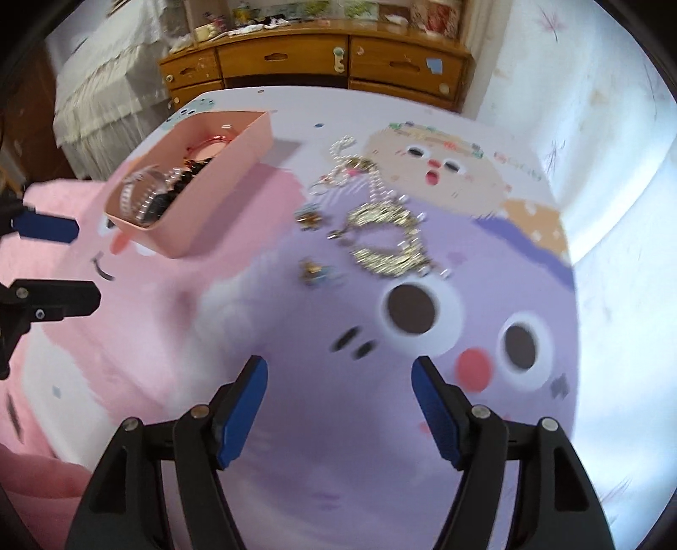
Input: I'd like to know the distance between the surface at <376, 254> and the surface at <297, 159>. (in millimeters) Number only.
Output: 146
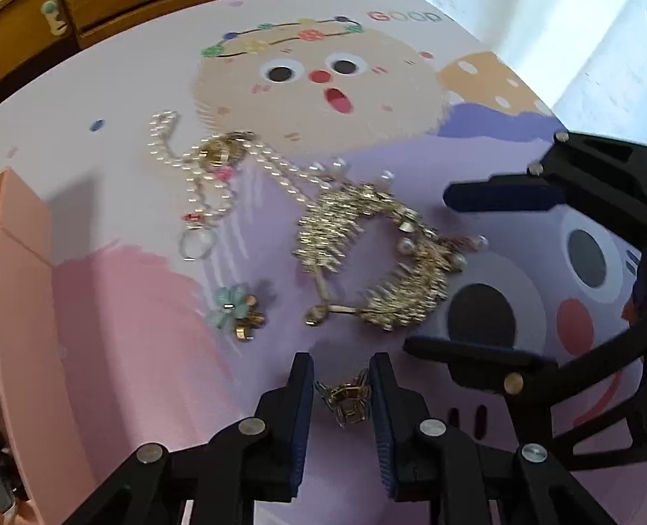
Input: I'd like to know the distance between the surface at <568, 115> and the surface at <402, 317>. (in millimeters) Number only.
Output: 238
